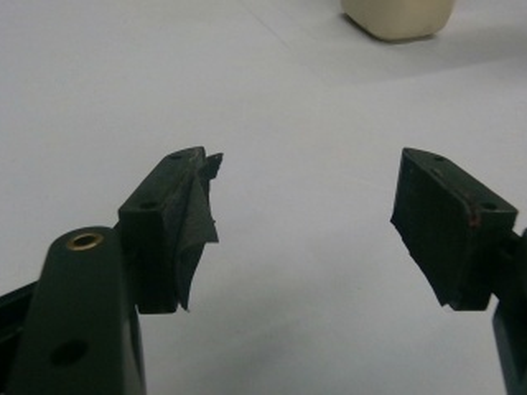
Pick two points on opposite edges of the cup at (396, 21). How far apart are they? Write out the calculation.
True size ≈ 8.3 cm
Edges: (351, 21), (447, 21)
Apparent size = 447 - 351 = 96 px
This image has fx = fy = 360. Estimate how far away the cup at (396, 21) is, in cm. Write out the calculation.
Distance = focal length · true size / apparent size = 360 · 8.3 / 96 = 31.1 cm
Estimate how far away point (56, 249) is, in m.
0.070
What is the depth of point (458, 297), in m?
0.083
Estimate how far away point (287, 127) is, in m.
0.217
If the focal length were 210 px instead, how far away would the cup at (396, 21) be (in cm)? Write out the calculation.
Distance = focal length · true size / apparent size = 210 · 8.3 / 96 = 18.2 cm
